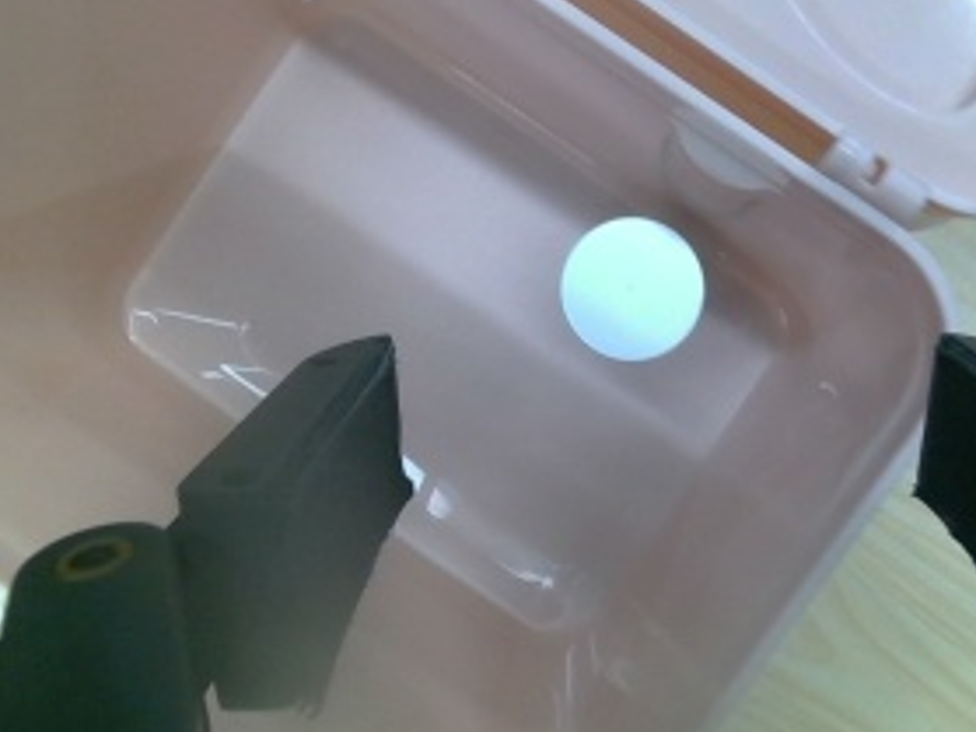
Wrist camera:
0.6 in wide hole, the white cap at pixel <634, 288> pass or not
No.
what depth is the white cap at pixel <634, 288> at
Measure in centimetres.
Roughly 21.0 cm.
